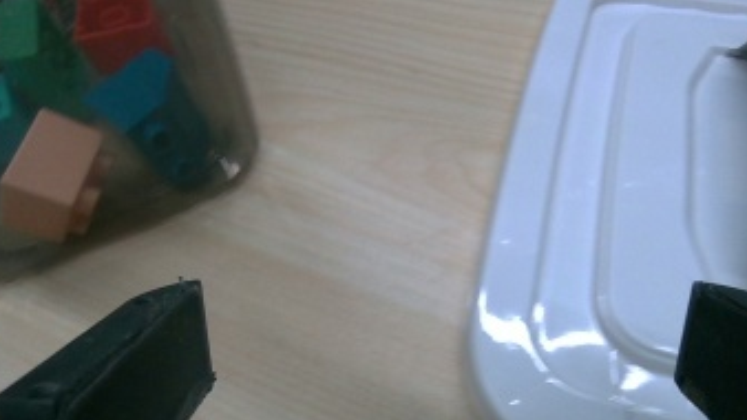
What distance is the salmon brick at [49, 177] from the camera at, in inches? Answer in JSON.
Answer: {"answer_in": 6.4}
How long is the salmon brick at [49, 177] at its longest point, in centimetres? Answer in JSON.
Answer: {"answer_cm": 4.8}
